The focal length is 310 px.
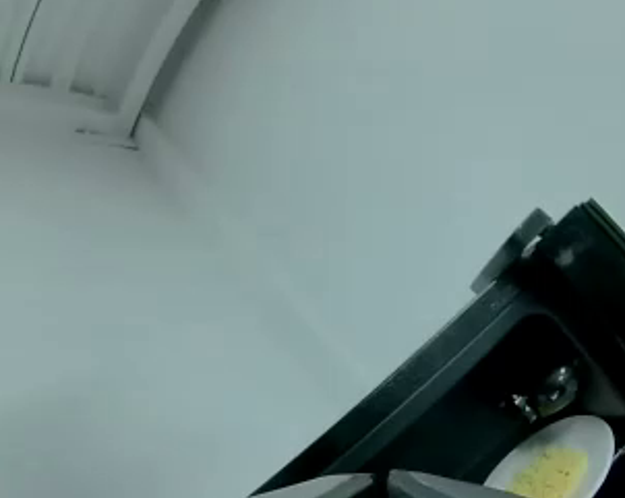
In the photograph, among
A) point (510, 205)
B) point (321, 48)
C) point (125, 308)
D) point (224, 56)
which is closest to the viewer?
point (510, 205)

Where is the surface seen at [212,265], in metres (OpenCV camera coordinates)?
(-0.380, 0.055, 1.209)

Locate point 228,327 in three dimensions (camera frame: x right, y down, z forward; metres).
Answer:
(-0.275, 0.243, 0.998)

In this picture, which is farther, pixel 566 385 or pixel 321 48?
pixel 321 48

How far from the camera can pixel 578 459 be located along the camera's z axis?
0.158 m

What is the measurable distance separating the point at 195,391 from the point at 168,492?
0.270 m

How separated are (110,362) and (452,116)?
3.491 ft

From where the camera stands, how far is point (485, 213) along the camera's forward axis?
73.5 centimetres

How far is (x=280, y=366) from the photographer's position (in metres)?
0.971

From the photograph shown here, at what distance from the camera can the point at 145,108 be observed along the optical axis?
5.234ft

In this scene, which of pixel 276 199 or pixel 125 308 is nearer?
pixel 125 308

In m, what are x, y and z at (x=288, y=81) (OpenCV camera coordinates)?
(-0.099, -0.592, 1.110)

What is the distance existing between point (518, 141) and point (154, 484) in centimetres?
114.7

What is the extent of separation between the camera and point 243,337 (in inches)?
39.12

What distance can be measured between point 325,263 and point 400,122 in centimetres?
47.3

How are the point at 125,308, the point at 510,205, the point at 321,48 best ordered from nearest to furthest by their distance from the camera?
the point at 510,205 < the point at 125,308 < the point at 321,48

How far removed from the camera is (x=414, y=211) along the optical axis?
843 mm

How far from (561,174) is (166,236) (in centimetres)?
129.6

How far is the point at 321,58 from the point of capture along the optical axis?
1.038 m

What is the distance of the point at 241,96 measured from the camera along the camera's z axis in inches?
48.75

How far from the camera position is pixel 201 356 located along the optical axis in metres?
0.851

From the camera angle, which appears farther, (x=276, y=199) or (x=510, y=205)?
(x=276, y=199)

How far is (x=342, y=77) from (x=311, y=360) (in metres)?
0.930
